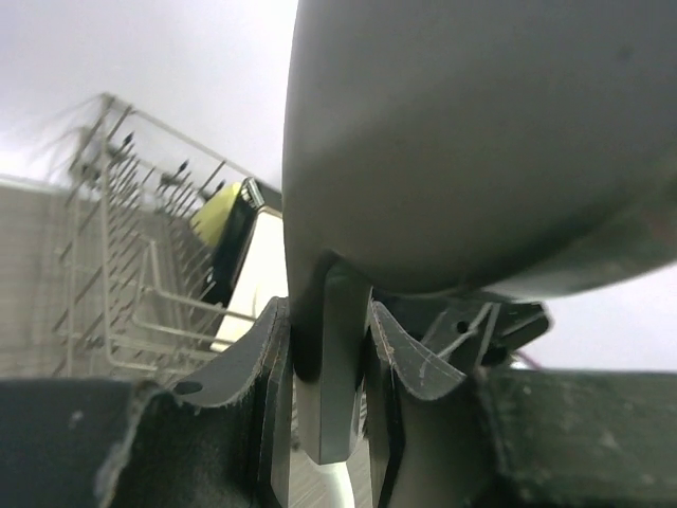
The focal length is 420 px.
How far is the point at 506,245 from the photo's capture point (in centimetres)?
6.9

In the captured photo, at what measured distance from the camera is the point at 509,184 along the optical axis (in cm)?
6.7

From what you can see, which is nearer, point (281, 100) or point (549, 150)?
point (549, 150)

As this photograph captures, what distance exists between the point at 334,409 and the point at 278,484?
4.8 cm

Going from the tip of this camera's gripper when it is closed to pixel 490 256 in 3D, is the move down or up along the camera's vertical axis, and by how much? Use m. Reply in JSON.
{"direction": "up", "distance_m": 0.018}

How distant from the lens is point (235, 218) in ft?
2.118

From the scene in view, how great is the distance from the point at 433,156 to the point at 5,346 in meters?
0.536

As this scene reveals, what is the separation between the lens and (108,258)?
2.000 feet

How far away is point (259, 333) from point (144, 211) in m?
0.728

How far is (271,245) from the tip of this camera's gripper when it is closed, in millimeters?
485

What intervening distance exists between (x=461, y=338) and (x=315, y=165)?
0.165m

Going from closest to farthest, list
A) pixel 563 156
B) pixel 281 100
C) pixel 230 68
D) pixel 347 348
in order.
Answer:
pixel 563 156, pixel 347 348, pixel 230 68, pixel 281 100

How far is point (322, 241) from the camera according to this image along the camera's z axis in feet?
0.324

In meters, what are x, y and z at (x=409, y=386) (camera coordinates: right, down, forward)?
(0.012, 0.023, 0.072)

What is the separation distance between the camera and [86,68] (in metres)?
0.575

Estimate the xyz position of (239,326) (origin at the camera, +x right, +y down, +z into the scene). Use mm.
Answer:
(-146, 102, 605)

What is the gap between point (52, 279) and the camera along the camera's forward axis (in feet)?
1.750

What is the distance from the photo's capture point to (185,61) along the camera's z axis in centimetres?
64.1

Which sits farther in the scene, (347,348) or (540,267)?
(347,348)

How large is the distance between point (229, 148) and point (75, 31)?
0.311m

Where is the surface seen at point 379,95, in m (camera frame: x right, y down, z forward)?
(0.008, -0.031, 0.079)

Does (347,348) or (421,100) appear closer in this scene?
(421,100)

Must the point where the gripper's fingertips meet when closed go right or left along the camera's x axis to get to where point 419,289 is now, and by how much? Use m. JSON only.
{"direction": "right", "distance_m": 0.020}

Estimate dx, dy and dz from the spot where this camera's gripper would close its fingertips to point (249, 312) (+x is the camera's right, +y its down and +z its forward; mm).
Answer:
(-129, 64, 457)

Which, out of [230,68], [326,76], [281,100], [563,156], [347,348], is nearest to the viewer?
[563,156]

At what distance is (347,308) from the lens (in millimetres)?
111

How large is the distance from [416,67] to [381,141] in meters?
0.015
